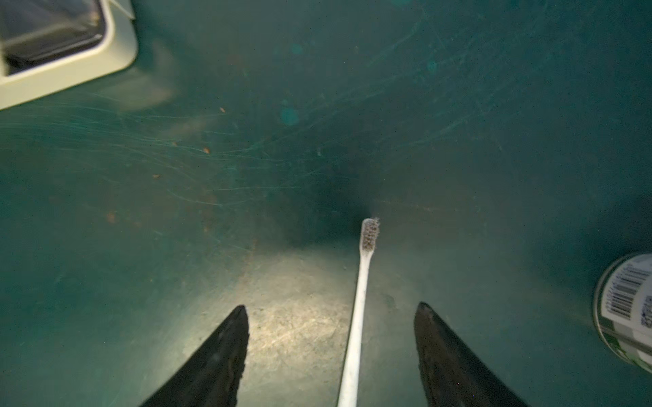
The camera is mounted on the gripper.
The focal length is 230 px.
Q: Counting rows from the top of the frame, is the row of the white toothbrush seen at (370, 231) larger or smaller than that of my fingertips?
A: The row number is smaller for the white toothbrush seen at (370, 231).
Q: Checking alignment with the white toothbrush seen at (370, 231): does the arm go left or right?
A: Right.
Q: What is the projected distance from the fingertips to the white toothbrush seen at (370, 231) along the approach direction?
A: 2.8in in the pointing direction.
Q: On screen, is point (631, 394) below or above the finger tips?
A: In the 2D image, point (631, 394) is below the finger tips.
